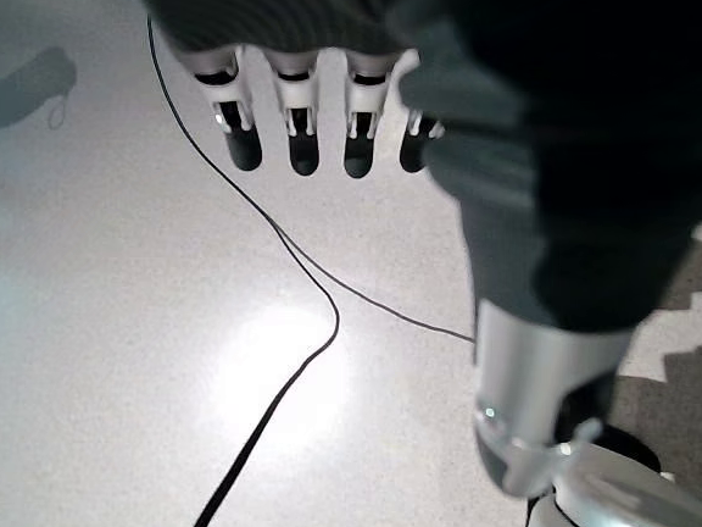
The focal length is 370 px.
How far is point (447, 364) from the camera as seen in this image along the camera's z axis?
0.54m

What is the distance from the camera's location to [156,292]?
65.7cm

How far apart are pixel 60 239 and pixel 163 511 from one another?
55.4cm

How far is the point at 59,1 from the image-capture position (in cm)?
97.5

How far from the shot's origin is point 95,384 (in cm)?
62.0

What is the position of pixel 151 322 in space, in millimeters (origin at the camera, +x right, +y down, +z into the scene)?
(-352, 103, 640)

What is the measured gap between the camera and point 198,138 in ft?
2.47

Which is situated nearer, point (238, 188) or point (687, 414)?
point (687, 414)

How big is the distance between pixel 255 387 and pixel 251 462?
11.1cm

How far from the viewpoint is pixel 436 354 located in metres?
0.55

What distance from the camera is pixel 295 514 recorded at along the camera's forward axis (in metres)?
0.51

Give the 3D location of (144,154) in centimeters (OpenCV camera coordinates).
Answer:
(-41.8, -21.9, 76.3)

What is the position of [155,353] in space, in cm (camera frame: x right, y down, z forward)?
(-33.7, 15.3, 61.9)

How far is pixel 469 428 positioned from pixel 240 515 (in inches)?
13.95

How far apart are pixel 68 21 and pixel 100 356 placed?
33.34 inches

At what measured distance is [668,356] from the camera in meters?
0.49

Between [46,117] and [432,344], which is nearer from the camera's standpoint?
[432,344]

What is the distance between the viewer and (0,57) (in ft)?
3.11

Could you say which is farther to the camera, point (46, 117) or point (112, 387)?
point (46, 117)

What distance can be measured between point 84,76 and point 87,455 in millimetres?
810

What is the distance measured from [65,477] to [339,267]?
57.6 centimetres
